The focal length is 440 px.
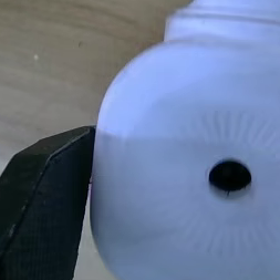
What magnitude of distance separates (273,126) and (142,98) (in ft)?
0.08

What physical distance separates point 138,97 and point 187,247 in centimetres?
3.0

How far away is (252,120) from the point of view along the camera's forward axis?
8.0cm

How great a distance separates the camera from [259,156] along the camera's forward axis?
0.08 meters

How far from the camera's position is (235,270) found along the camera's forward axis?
85 mm

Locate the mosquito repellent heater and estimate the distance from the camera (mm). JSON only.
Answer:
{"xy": [231, 187], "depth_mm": 87}

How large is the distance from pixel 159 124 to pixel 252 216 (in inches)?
1.02

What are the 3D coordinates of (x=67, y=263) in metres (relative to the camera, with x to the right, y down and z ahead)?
(-0.014, 0.025, 0.094)

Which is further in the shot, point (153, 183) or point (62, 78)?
point (62, 78)

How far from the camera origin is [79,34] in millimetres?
116

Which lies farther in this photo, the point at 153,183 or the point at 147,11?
the point at 147,11

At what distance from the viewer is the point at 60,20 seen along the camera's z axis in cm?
11.6

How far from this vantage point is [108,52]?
11.5 centimetres

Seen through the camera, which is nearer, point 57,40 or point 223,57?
point 223,57

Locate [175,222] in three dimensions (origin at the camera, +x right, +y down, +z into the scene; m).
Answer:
(0.007, 0.016, 0.085)

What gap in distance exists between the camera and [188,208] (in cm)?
8.5

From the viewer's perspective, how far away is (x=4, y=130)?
127 mm

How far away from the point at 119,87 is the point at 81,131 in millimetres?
18
